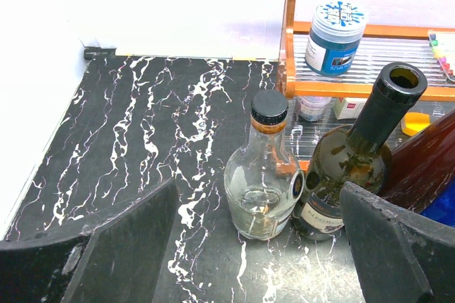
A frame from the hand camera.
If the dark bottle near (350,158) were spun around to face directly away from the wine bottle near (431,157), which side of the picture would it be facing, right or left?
left
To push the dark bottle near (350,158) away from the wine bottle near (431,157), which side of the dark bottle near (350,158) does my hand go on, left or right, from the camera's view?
right
